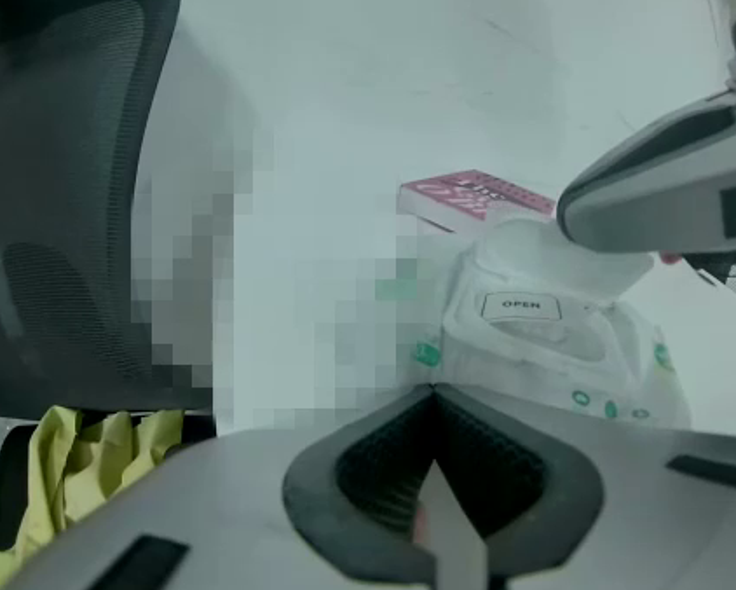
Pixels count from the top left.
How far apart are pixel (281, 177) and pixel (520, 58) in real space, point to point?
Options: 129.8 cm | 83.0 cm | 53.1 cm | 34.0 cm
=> 53.1 cm
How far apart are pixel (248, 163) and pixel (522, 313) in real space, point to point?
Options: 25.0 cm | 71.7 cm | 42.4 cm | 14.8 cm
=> 42.4 cm
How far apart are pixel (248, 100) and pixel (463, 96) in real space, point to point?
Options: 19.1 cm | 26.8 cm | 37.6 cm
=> 37.6 cm
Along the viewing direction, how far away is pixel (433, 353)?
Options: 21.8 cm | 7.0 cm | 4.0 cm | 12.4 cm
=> 12.4 cm
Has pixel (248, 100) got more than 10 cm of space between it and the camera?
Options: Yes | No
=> Yes
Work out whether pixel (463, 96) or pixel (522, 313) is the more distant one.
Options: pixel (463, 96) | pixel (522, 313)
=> pixel (463, 96)
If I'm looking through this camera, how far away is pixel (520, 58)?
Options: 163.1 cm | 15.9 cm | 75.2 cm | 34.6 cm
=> 34.6 cm
